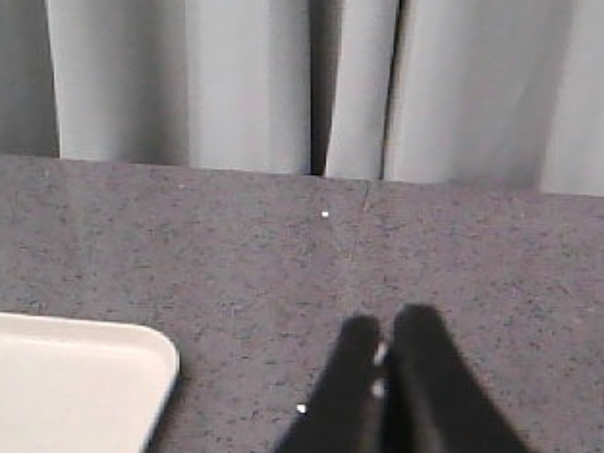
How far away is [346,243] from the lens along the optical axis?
0.622 m

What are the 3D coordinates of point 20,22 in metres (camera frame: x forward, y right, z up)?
(0.712, -0.207, 0.152)

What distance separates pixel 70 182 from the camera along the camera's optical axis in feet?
2.275

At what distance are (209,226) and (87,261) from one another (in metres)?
0.080

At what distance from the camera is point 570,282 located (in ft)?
1.916

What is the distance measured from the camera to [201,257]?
612mm

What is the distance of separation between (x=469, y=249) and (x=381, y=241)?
5.8 cm

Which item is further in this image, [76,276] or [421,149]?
[421,149]

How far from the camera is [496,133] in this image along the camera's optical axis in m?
0.689

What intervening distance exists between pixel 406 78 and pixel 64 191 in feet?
0.824

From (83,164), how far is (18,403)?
252mm

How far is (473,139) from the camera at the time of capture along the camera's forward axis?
0.684 m

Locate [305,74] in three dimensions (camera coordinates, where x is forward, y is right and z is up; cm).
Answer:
(67.2, 0.2, 10.8)

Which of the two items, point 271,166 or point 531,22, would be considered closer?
point 531,22

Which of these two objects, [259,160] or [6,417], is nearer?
[6,417]

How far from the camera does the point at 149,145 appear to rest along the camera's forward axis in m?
0.741

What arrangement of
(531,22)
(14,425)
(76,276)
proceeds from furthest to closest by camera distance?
(531,22), (76,276), (14,425)

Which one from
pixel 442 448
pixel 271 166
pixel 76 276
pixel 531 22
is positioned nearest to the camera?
pixel 442 448

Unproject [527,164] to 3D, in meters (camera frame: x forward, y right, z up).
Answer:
(0.712, 0.172, 0.046)

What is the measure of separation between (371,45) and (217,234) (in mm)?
164

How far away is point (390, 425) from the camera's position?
92mm

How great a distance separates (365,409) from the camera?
0.090 meters

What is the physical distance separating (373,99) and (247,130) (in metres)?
0.097
